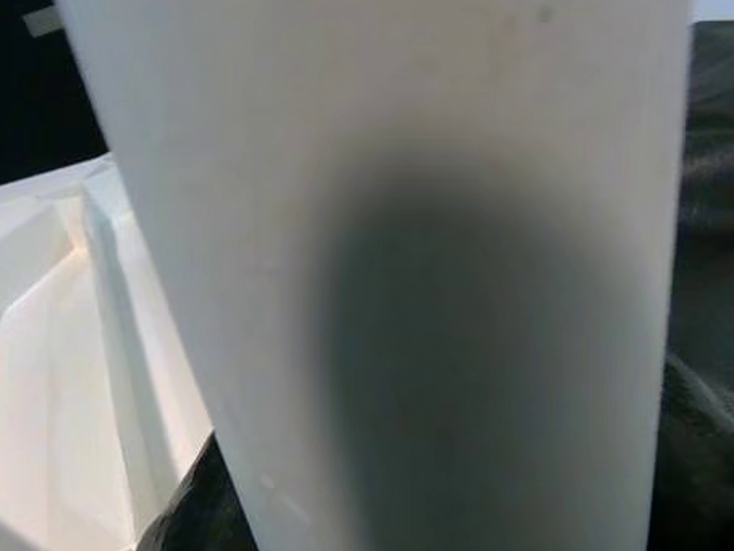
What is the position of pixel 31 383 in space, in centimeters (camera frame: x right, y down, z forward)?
(-14.5, 4.7, 28.2)

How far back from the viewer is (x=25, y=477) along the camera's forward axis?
0.747ft

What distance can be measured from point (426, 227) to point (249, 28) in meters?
0.02

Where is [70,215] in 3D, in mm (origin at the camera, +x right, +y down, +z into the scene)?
(-190, -38, 422)

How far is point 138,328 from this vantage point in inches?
12.14

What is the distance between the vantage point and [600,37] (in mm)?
44

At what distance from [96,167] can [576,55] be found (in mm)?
499

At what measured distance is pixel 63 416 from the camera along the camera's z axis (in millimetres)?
256

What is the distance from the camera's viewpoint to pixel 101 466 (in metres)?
0.23

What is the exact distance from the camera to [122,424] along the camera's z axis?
0.24m

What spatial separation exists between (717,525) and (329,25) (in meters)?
0.05

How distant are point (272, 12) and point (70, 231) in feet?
1.35

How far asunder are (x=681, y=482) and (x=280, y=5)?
0.169ft

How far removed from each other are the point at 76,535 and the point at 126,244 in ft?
0.74

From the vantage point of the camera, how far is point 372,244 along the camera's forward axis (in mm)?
46

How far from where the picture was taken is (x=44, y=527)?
0.665 feet

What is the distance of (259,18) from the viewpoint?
0.134ft

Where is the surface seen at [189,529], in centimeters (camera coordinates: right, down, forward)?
(-1.6, 2.3, 6.0)
